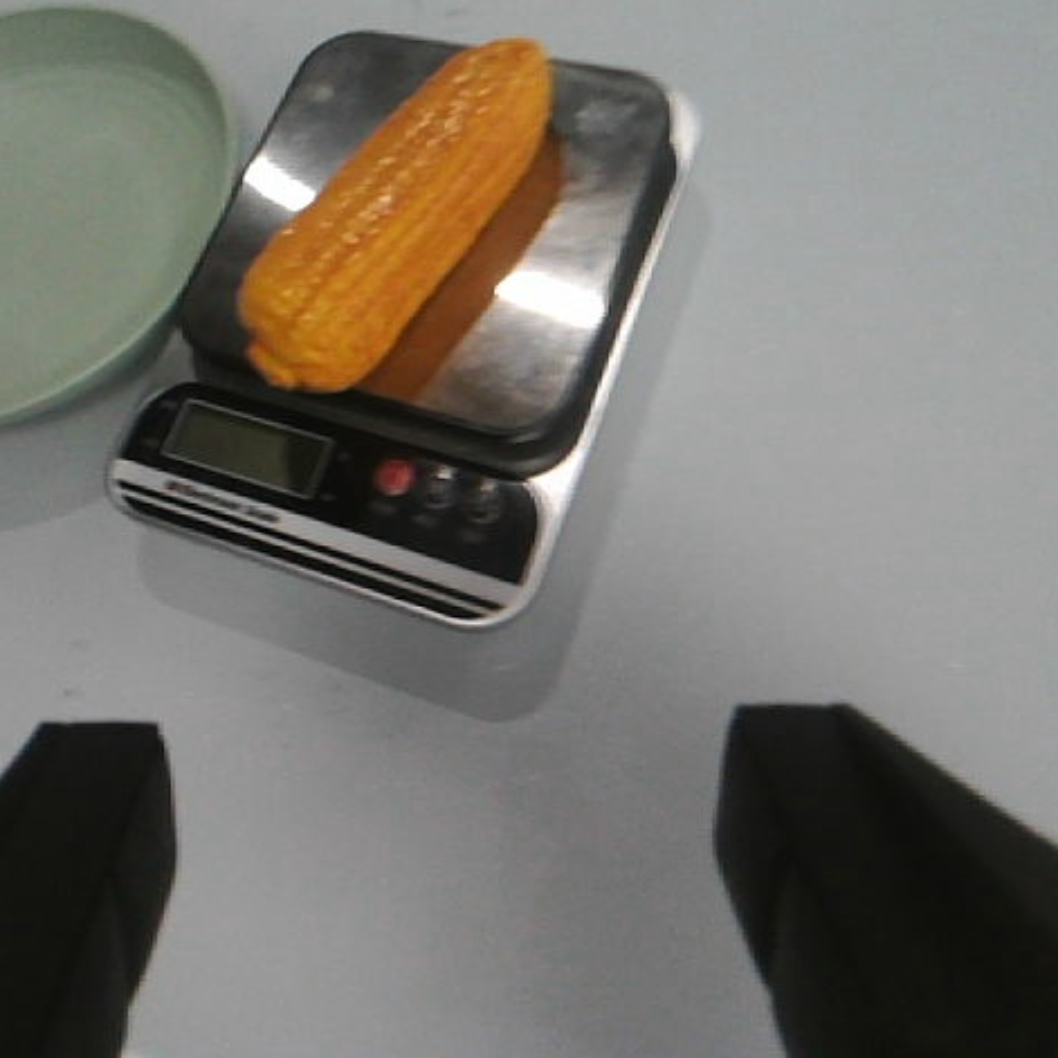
> Can the hand, opened 6.4 cm, get around the corn at 340,281?
Yes
> Estimate, in the real 3D scene, the distance from the scale at 414,490 to the corn at 340,281. (Unit: cm) Number only.
6.7
